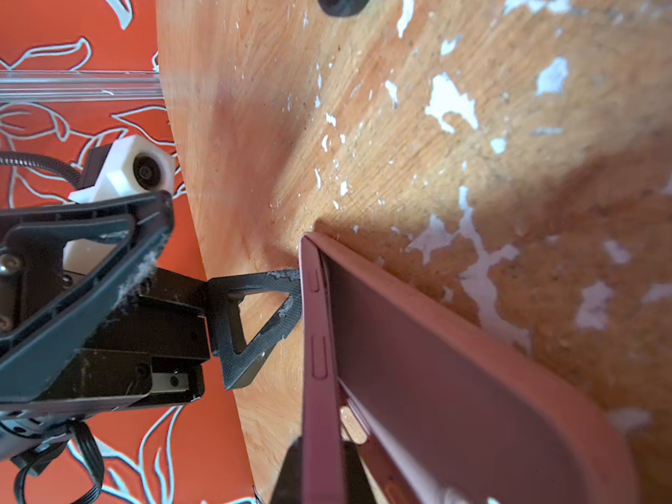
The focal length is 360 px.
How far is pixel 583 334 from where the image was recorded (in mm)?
77

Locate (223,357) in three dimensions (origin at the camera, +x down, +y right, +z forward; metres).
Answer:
(0.059, -0.068, 0.211)

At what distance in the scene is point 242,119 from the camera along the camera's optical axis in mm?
263

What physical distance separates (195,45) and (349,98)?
0.300m

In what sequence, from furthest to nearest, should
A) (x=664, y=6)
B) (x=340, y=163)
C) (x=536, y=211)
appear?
(x=340, y=163)
(x=536, y=211)
(x=664, y=6)

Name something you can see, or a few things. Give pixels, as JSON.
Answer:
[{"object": "pink phone case", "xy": [460, 416]}]

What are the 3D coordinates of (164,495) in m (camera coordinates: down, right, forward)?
(0.353, -0.266, 0.544)

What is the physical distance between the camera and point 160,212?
114 mm

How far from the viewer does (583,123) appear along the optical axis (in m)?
0.070

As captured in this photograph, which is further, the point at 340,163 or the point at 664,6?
the point at 340,163

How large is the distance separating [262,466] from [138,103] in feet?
2.162

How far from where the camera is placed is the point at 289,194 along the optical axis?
8.21 inches

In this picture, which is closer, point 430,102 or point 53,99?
point 430,102

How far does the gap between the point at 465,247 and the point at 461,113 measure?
1.31 inches

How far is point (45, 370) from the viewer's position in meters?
0.115

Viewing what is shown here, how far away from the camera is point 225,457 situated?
589mm

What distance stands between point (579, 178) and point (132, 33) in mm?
749

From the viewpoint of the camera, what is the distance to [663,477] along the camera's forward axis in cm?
6.9
